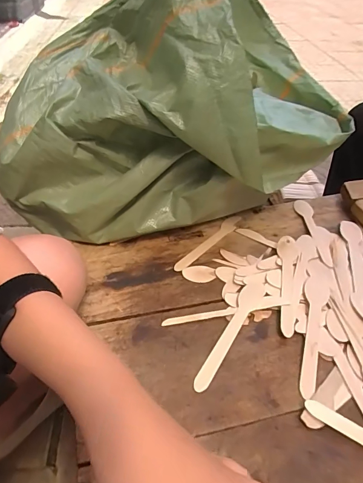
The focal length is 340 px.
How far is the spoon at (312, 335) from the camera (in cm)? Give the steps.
Opposite edges: (316, 273), (311, 397)
Physical span across the line of sight ≈ 14.5 cm
Span in pixels = √((316 - 311)² + (397 - 273)²) = 124 px
Distance from the camera = focal length · physical span / span in pixels = 340 · 14.5 / 124 = 39.8 cm
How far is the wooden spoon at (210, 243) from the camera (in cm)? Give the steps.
Opposite edges: (176, 272), (239, 216)
Physical span across the line of sight ≈ 12.7 cm
Span in pixels = √((239 - 176)² + (272 - 216)²) = 84 px
Distance from the camera = focal length · physical span / span in pixels = 340 · 12.7 / 84 = 51.4 cm
